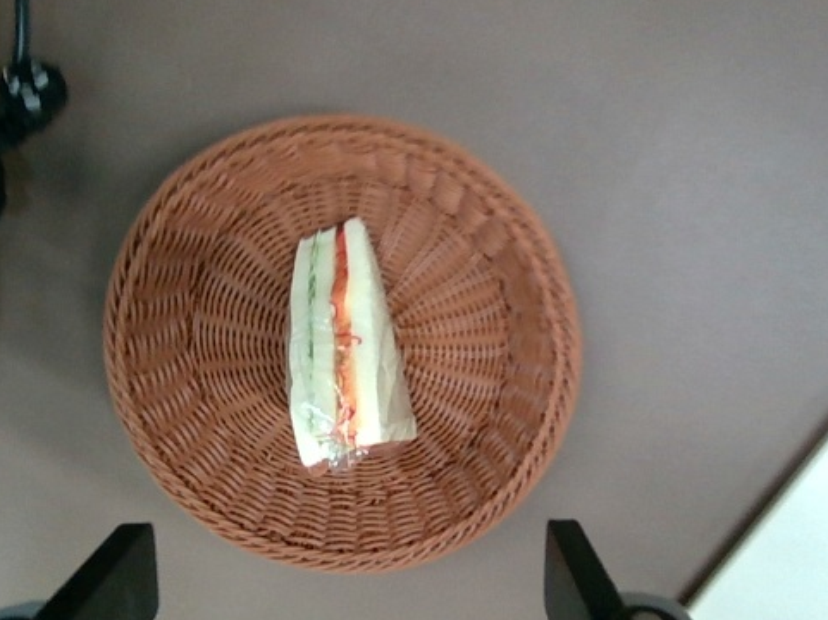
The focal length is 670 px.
Prompt: Is the sandwich at pixel (345,345) or the basket at pixel (475,443) the nearer one?
Response: the sandwich

Prompt: Set the gripper width for the basket at pixel (475,443): how wide is it?
Response: 0.29 meters

